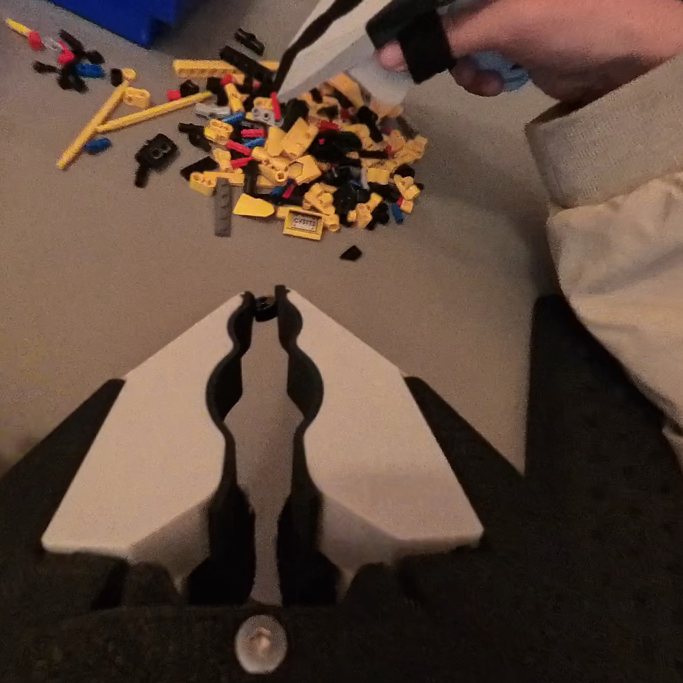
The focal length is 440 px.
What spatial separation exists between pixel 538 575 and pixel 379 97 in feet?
0.906

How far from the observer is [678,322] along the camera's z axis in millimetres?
272

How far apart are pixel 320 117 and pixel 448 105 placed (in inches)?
6.58

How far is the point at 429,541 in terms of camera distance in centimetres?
6.8

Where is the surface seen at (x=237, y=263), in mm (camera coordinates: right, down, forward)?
(-62, -45, 248)

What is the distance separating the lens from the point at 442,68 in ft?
0.832

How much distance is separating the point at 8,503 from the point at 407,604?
0.061 meters

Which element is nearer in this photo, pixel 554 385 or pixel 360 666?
pixel 360 666

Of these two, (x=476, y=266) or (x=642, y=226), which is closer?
(x=642, y=226)

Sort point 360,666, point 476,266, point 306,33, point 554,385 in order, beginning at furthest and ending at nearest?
point 476,266, point 554,385, point 306,33, point 360,666

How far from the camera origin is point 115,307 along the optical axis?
20.5 centimetres

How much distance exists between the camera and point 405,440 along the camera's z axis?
84 millimetres

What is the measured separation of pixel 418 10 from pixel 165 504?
250 mm

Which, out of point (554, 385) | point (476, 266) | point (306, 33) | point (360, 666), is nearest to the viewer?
point (360, 666)

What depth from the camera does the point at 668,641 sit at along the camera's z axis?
0.775ft

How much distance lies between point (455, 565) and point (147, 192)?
247mm

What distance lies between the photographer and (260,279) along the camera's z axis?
25.0cm

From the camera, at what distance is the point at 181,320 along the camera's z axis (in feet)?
0.716

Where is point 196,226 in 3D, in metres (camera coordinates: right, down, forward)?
(-0.086, -0.067, 0.246)

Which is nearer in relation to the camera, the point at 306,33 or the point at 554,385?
the point at 306,33

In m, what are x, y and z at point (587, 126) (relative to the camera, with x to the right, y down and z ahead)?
(0.129, -0.117, 0.263)

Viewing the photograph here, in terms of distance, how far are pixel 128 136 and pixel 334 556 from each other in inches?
10.67

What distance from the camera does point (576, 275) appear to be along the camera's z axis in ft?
0.959
